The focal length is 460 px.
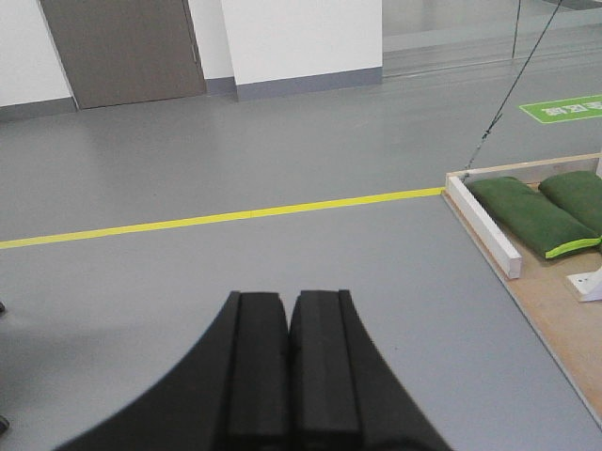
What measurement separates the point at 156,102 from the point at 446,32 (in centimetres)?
201.0

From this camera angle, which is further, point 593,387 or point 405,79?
point 405,79

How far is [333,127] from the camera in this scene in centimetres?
251.4

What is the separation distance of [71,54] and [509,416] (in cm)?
322.6

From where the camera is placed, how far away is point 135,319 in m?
1.421

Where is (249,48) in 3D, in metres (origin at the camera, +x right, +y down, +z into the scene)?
(-0.249, -0.981, 2.934)

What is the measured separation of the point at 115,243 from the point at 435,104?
5.992 feet

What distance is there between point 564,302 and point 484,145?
1.052 meters

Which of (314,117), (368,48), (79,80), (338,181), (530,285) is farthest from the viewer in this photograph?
(79,80)

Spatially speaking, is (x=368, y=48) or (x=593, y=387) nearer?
(x=593, y=387)

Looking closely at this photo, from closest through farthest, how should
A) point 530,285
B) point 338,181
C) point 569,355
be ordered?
point 569,355 < point 530,285 < point 338,181

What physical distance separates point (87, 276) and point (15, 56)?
224.1 cm

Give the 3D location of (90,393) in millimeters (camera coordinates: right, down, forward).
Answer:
(-512, 488, 1210)

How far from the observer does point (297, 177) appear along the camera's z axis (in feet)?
6.831

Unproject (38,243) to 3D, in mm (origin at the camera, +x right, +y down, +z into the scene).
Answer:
(-1005, 159, 1879)

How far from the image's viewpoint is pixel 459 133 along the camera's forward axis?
2.252m

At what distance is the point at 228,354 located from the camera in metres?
0.104

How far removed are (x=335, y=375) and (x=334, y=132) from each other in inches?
94.41

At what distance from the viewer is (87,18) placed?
119.44 inches

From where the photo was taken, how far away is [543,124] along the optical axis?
2241 millimetres

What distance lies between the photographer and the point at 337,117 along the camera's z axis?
2.627m

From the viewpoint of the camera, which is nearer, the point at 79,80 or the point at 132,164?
the point at 132,164

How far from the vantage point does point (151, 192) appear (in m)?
2.142
